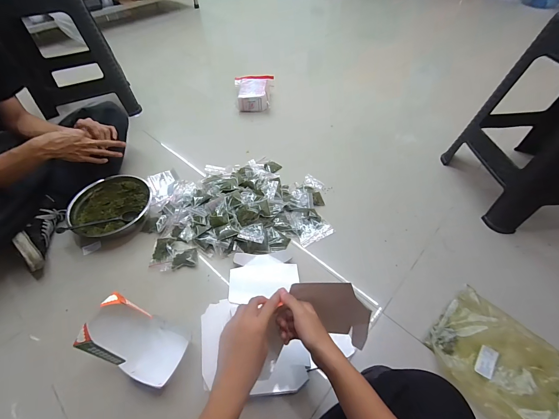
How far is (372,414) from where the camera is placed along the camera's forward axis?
33.2 centimetres

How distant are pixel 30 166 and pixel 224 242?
535mm

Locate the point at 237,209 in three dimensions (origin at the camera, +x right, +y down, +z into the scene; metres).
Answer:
(-0.123, -0.001, 0.800)

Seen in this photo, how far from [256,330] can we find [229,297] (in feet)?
0.995

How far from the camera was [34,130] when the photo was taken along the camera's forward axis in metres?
0.832

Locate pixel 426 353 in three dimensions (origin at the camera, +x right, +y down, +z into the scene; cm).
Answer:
(31.5, 30.9, 57.6)

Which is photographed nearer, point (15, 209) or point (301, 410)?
point (301, 410)

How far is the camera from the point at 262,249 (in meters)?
0.743

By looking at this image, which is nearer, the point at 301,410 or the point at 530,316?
the point at 301,410

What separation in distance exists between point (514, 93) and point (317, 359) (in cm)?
90.1

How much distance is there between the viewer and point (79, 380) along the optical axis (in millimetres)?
606

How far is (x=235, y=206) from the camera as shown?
0.807 m

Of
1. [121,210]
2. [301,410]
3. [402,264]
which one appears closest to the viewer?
[301,410]

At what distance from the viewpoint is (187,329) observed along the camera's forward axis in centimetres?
62.9

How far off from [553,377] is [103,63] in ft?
5.294

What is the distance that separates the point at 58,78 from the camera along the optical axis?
124.8 cm

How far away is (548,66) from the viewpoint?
0.662 m

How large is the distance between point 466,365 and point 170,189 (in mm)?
932

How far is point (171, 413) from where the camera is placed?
52.5cm

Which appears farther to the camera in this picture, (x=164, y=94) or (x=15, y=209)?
(x=164, y=94)

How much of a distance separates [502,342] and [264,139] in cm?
109.6

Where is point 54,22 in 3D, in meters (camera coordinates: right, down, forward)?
(-1.361, -1.132, 1.627)

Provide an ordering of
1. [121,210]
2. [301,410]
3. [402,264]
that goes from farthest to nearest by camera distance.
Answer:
[121,210] → [402,264] → [301,410]
